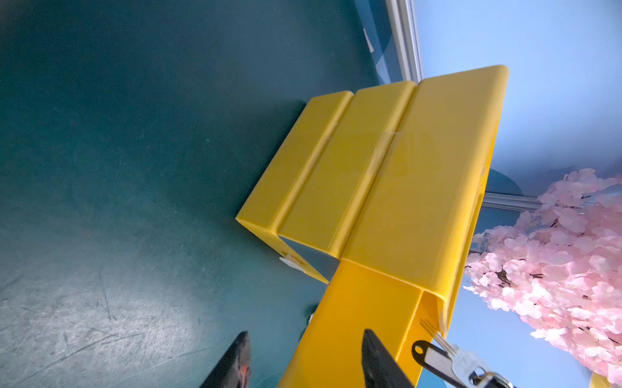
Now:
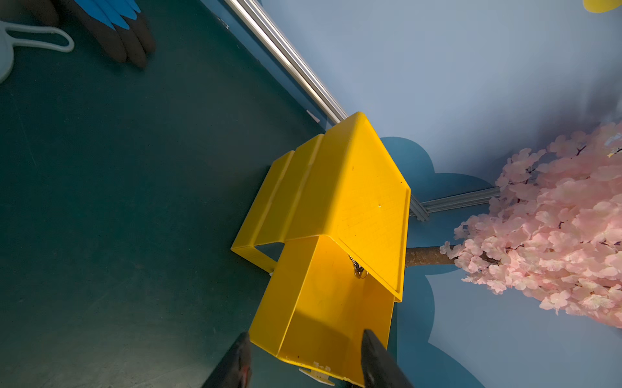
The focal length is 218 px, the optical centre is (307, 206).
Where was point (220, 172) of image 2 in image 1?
[236, 97]
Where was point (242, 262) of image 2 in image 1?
[247, 236]
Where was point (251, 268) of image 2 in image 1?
[256, 243]
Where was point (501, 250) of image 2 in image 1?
[524, 276]
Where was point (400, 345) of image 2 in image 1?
hidden
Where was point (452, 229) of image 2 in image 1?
hidden
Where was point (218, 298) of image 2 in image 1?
[209, 281]
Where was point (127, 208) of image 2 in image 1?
[63, 128]
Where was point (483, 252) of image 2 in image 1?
[502, 271]
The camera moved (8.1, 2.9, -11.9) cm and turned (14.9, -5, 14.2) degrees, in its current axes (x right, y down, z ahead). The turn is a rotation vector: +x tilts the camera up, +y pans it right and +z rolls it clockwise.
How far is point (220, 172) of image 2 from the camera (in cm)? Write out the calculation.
Same point in image 1: (236, 97)
Lens distortion: small, but non-square pixels can throw off triangulation
Depth by eye ≈ 38.0 cm
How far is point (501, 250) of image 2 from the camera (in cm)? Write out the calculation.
Same point in image 1: (524, 276)
Lens distortion: small
Without the rotation = (524, 276) rotated by (-14.9, 5, -14.2) degrees = (612, 283)
Parallax in x = 612 - 501 = 111 px
Pixels from centre = 612 - 307 = 305 px
Depth = (focal length · move right - pixels from centre · move ahead) / parallax = (218 · 8.1 - 305 · (-11.9)) / 111 = (1765.8 - (-3629.5)) / 111 = 5395.3 / 111 = 48.6 cm
